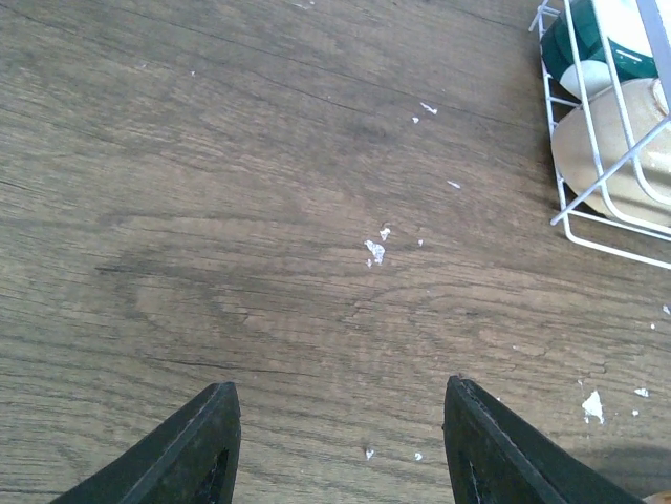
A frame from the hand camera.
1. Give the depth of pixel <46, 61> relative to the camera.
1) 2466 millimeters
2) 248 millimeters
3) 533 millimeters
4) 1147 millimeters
2)
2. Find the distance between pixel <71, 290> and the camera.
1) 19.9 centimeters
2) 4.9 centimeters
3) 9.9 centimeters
1)
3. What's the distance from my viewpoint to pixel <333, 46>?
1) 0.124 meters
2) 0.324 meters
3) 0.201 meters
2)
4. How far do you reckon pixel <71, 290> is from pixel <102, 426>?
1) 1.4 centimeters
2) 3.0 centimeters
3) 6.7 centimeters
3)
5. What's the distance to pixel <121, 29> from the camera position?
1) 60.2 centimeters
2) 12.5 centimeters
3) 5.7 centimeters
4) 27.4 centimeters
4)
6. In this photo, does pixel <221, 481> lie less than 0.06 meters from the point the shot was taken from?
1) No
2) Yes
1)
